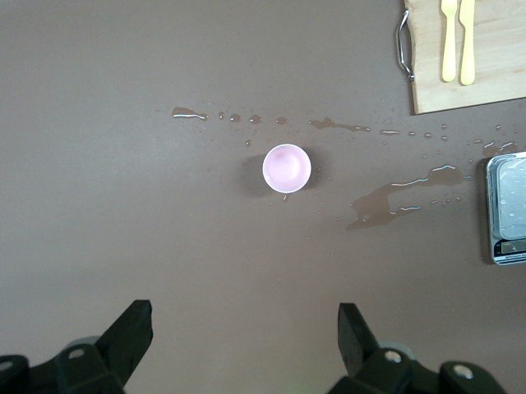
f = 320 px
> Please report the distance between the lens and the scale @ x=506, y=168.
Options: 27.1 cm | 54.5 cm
54.5 cm
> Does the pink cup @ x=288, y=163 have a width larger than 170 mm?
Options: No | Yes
No
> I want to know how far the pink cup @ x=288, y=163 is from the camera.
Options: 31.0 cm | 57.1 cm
57.1 cm
